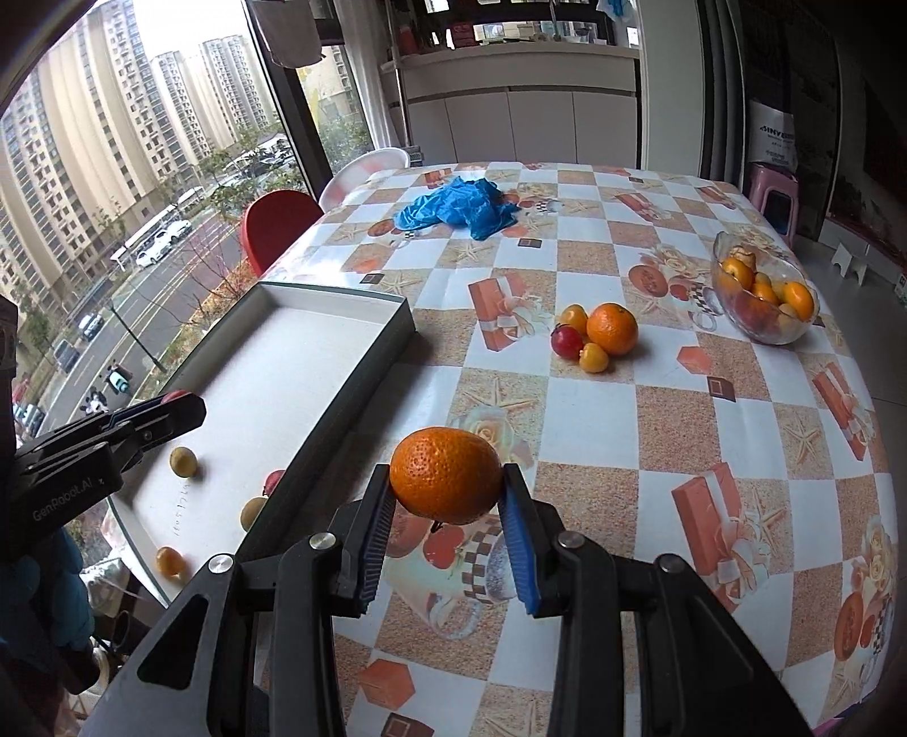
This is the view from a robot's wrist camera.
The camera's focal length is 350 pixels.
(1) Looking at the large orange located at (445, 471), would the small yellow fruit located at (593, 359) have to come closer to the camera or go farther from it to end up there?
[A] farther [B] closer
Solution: [B]
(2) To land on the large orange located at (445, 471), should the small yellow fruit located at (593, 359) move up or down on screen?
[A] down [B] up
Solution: [A]
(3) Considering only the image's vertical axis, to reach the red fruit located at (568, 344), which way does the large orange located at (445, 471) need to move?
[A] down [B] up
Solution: [B]
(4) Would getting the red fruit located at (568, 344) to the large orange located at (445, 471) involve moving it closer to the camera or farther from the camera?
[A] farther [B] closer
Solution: [B]
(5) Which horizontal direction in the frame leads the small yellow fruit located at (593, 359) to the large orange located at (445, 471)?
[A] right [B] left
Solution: [B]
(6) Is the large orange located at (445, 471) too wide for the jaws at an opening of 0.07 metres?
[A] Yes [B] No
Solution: [B]
